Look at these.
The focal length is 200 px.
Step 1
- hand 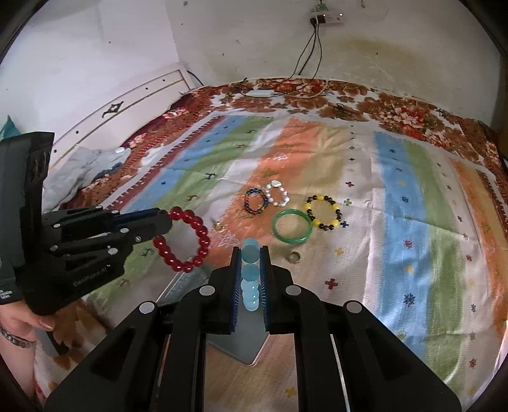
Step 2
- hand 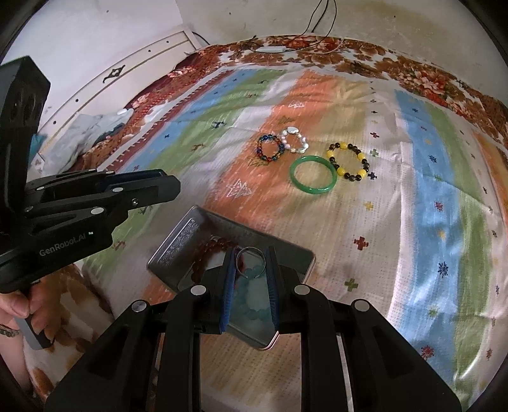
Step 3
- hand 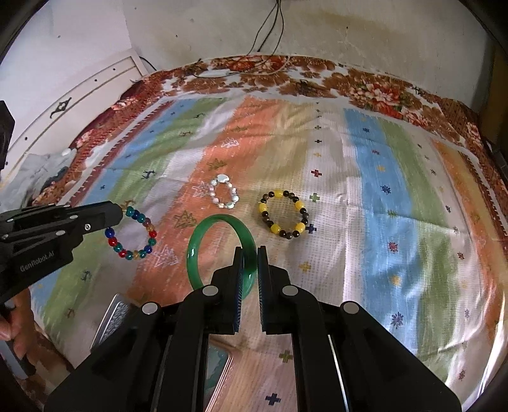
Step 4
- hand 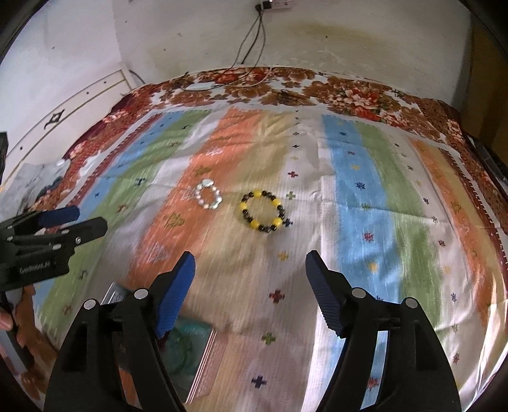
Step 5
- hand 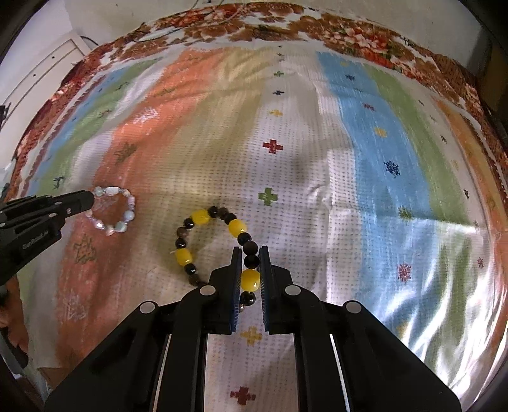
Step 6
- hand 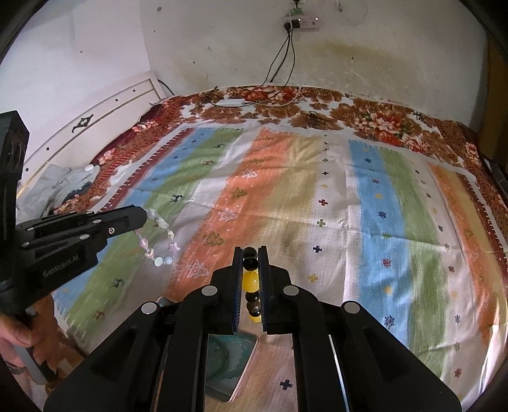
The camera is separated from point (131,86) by 84.1 cm.
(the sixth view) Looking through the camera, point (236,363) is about 20.0 cm away.
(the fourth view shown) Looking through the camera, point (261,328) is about 20.1 cm away.
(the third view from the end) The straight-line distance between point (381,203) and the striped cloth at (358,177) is 7.8 cm.
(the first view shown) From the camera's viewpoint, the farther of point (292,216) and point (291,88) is point (291,88).
